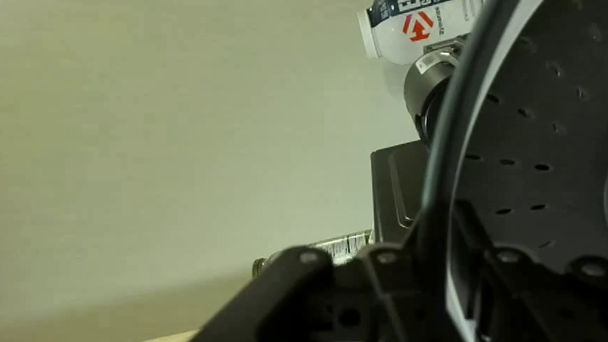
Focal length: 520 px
Please report the distance between the lens and point (444, 6).
44.3 inches
Depth of point (355, 307) from the viewer?
4.6 inches
Check which of point (168, 199) and point (455, 334) is farther from the camera.
Point (168, 199)
Please report the distance between the lens and point (189, 271).
46.1 inches
How far off is point (46, 192) from whoever took this picture?
52.8 inches
So is point (3, 209) further from the camera than 30 inches, would you say?
Yep
If I drew a straight line from point (444, 6) to point (455, 334), how long would it be?
44.9 inches
